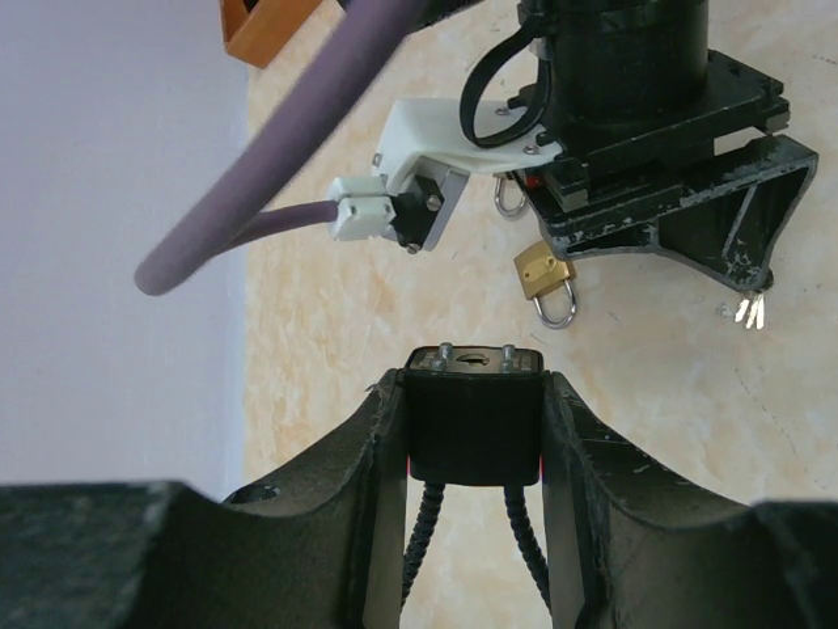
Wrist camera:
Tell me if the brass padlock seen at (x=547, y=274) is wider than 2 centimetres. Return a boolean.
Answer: True
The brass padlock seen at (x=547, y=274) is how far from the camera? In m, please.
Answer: About 0.364 metres.
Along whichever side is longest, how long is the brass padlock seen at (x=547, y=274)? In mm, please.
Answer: About 56 millimetres.
